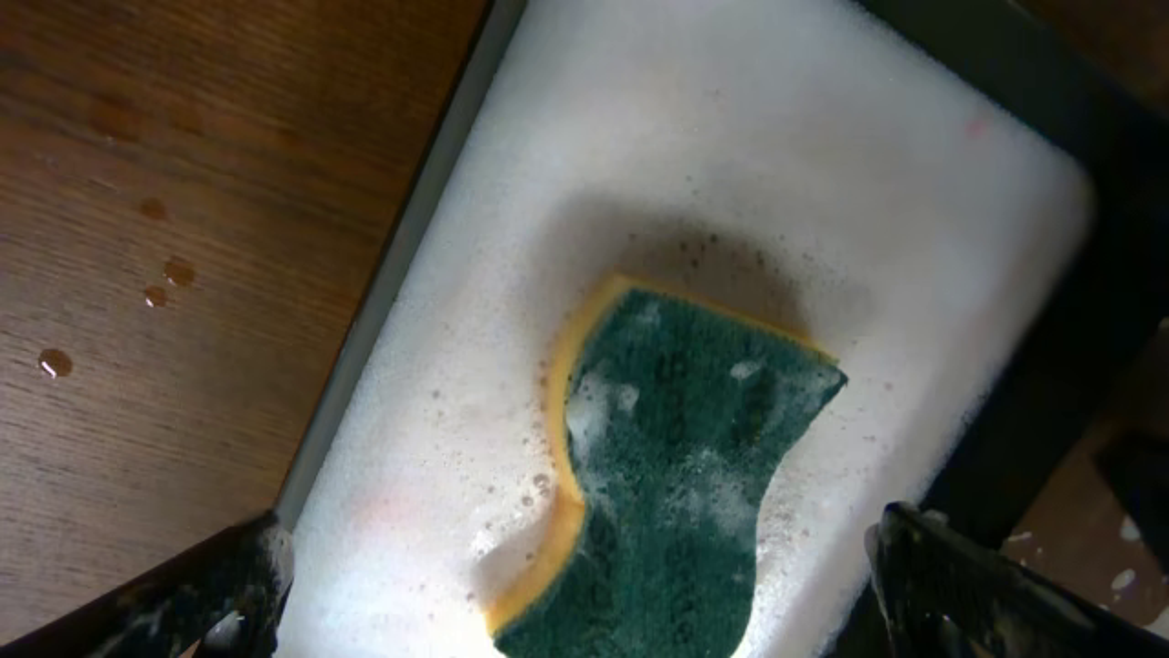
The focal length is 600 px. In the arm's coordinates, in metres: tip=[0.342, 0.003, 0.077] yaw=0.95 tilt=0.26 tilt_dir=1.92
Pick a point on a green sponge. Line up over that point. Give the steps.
Green sponge: at (691, 392)
Where the gripper would land: (543, 385)
Offset right in the image: about 0.037 m
Offset up in the image: about 0.003 m
Image right, in the arm's axes = (cos(yaw), sin(yaw)) = (cos(0.95), sin(0.95)) = (0.582, 0.813)
Image up, in the arm's axes = (-sin(yaw), cos(yaw)) = (-0.813, 0.582)
Move = offset right * image right + offset up * image up = 0.037 * (0.582, 0.813) + 0.003 * (-0.813, 0.582) = (0.019, 0.032) m
Goal = tip + move = (0.342, 0.003) + (0.019, 0.032) = (0.361, 0.035) m
Length of the move = sqrt(0.019^2 + 0.032^2) = 0.037 m
Lined up before moving (within 0.02 m)? 0.037 >= 0.02, so no
